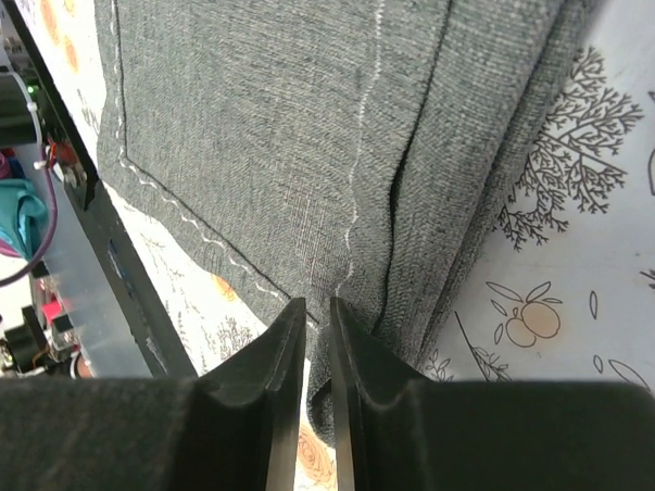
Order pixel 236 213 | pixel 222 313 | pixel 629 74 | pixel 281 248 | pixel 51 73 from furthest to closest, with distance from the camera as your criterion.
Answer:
pixel 51 73 → pixel 222 313 → pixel 236 213 → pixel 281 248 → pixel 629 74

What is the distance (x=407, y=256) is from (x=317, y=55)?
6.7 centimetres

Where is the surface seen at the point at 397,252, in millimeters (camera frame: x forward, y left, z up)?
(124, -20, -2)

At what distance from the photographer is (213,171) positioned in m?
0.200

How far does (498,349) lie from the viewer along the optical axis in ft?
0.406

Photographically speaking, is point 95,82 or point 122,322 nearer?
point 95,82

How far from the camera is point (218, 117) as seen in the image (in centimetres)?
18.2

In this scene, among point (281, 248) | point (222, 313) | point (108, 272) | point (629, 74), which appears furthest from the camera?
point (108, 272)

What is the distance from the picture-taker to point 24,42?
378mm

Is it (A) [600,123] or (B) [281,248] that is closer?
(A) [600,123]

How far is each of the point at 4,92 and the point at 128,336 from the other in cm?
25.3

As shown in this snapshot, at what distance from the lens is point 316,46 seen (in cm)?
13.0

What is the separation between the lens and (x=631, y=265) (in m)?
0.093

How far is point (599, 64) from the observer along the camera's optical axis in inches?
3.40

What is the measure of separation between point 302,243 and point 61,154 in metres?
0.352

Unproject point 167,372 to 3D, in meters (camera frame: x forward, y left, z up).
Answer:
(0.379, 0.144, -0.114)

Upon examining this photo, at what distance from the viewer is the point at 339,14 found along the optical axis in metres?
0.121

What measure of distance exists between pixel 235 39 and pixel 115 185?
15.9 cm

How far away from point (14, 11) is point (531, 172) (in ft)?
1.548

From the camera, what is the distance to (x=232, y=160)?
0.607 ft

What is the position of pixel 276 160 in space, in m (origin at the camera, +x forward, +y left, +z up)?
(0.160, 0.019, 0.032)

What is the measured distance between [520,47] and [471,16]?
1.3 cm

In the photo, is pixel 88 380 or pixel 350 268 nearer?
pixel 88 380
